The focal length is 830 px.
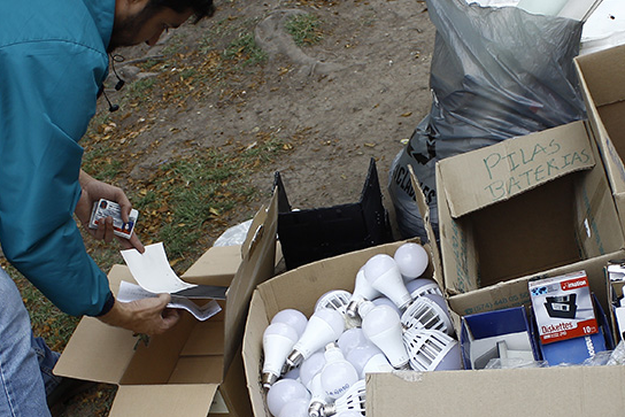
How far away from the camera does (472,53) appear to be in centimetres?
268

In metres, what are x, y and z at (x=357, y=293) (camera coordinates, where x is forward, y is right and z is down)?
(2.44, 0.14, 0.25)

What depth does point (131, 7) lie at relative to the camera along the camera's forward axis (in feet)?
6.40

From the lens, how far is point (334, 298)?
2474mm

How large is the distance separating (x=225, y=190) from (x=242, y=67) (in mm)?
1312

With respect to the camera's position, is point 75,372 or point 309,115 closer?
point 75,372

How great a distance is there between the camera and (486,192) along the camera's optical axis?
2.46 metres

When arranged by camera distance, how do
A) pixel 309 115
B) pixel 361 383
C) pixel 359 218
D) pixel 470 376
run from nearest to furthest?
pixel 470 376 < pixel 361 383 < pixel 359 218 < pixel 309 115

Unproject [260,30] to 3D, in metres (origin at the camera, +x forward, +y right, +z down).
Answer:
(5.06, -0.30, -1.05)

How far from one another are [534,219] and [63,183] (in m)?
1.54

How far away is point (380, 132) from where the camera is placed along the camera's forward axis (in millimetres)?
3780

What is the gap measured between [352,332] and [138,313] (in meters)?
0.60

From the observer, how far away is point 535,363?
2.01 m

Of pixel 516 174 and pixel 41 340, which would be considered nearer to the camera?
pixel 516 174

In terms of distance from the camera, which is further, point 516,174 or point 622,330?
point 516,174

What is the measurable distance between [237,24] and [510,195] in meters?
3.28

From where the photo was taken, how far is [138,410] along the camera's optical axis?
2453 millimetres

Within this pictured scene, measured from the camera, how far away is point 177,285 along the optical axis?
2.58 metres

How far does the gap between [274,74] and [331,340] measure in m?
2.54

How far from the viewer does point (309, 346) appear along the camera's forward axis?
2.36 m

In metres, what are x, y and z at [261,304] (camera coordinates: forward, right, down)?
(2.47, -0.15, 0.29)

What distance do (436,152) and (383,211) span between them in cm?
27

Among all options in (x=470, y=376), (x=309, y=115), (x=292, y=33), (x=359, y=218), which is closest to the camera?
(x=470, y=376)
